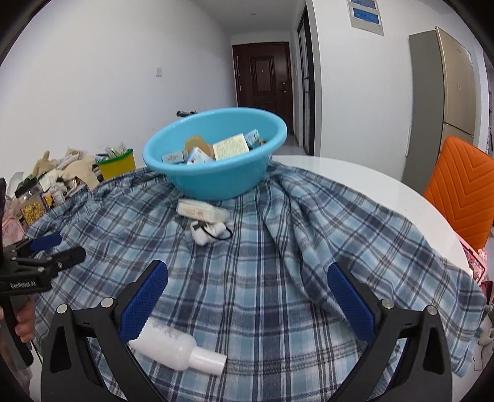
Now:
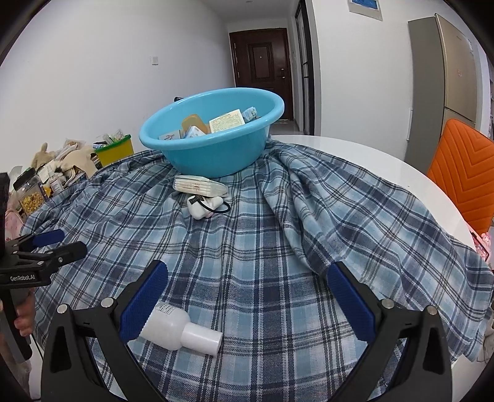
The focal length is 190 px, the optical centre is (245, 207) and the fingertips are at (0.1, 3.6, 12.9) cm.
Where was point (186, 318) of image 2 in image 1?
[193, 343]
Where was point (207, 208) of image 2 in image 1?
[210, 235]
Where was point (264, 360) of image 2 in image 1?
[264, 379]
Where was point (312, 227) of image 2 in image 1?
[311, 258]
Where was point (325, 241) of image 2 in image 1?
[323, 271]
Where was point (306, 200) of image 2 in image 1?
[306, 229]
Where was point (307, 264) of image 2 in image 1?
[304, 294]
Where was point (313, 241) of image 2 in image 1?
[312, 272]
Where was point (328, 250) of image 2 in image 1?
[325, 280]
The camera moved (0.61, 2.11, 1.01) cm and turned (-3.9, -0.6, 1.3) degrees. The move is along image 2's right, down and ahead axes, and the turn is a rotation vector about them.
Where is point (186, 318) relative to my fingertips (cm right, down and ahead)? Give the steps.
Match in image 1: (193, 343)
Lens distortion: too large to triangulate
Estimated depth ≈ 12.9 cm
Right of the camera ≈ -4.8 cm
Down from the camera ≈ 9.0 cm
From the fingertips = (right, down, depth) − fingertips = (-4.8, 9.0, 12.9) − (0.1, 3.6, 12.9) = (-4.9, 5.4, 0.0) cm
Would the fingertips close on that exact spot? no
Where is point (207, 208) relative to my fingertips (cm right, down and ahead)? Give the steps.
Match in image 1: (210, 235)
Lens distortion: small
Corrected for the turn = (210, 235) rotated by (3.9, 0.6, -1.3) degrees = (213, 223)
Shift in y = 223 − 208 = 15 px
Pixels from centre = 223 − 207 = 16 px
Depth = (focal length × move down − pixels from centre × move ahead) / shift = (190 × 2.11 − 16 × 1.01) / 15 = (400.9 − 16.16) / 15 = 384.74 / 15 = 25.6 cm
Right of the camera = (x − centre x) × depth / focal length = (207 − 245) × 25.6 / 190 = -5.1 cm
Down from the camera = (y − centre y) × depth / focal length = (208 − 207) × 25.6 / 190 = 0.1 cm
From the fingertips = (right, down, depth) − fingertips = (-5.1, 0.1, 25.6) − (0.1, 3.6, 12.9) = (-5.2, -3.5, 12.7) cm
Would the fingertips close on that exact spot? no
